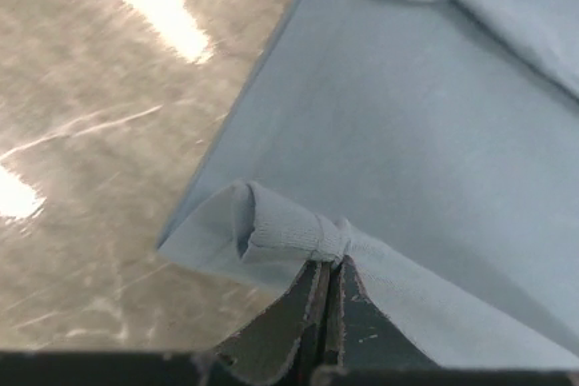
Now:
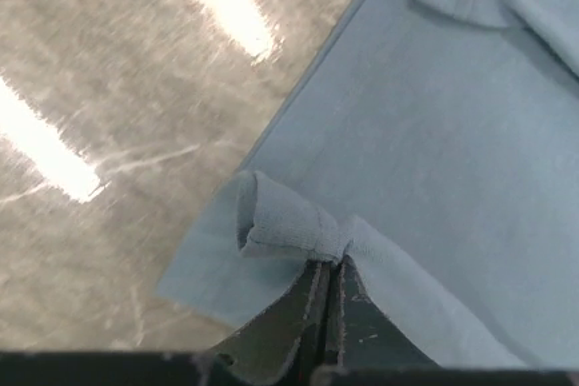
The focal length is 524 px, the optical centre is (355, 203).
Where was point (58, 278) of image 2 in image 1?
[35, 239]
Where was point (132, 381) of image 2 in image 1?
on the gripper
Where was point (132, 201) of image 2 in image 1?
[102, 160]
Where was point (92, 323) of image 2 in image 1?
[72, 281]
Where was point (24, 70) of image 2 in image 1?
out of view
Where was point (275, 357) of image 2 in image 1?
on the gripper
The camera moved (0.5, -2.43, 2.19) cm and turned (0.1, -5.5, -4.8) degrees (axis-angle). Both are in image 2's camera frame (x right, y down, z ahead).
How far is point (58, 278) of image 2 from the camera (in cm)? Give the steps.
Match in image 1: (35, 239)
Lens distortion: small
Without the rotation = (35, 239) rotated by (-0.1, 5.5, 4.8) degrees = (99, 215)
Shift in y = 215 - 278 = -63 px
Pixels from centre = 215 - 203 = 12 px
Depth = (focal length * move down - pixels from centre * move ahead) / shift = (524 * (-2.43) - 12 * 2.19) / (-63) = (-1273.32 - 26.28) / (-63) = -1299.6 / (-63) = 20.6 cm
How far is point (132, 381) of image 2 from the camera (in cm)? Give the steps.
Match in image 1: it moves with the camera, so can't triangulate
Depth by eye ≈ 3.3 cm
